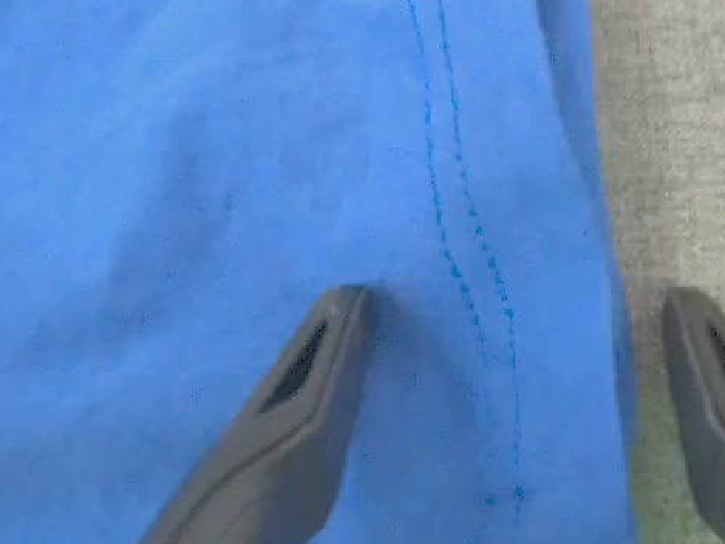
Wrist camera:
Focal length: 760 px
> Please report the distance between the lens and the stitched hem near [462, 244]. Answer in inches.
4.0in
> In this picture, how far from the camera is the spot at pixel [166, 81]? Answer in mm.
128mm
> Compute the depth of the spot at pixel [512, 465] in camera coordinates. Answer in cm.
9.7cm
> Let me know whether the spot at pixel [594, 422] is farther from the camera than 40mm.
yes
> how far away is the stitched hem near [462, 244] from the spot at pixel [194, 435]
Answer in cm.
4.7cm
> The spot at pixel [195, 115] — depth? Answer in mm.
123mm
